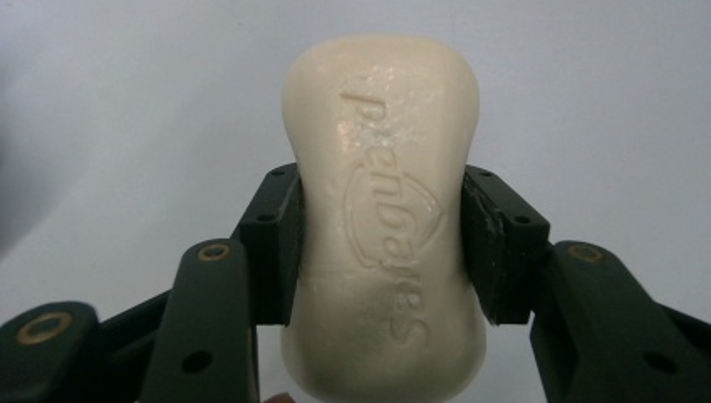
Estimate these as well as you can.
nearest to cam (the spot at pixel <20, 44>|the spot at pixel <376, 313>)	The spot at pixel <376, 313>.
dist the spot at pixel <487, 56> to the spot at pixel <594, 212>	8.3 cm.
the spot at pixel <594, 212> range from camera	15.5 cm.
the spot at pixel <389, 308> or the spot at pixel <487, 56> in front	The spot at pixel <389, 308>.
the spot at pixel <91, 138> depth from viewpoint	15.6 cm.
the spot at pixel <67, 24> depth (from camera)	16.4 cm.
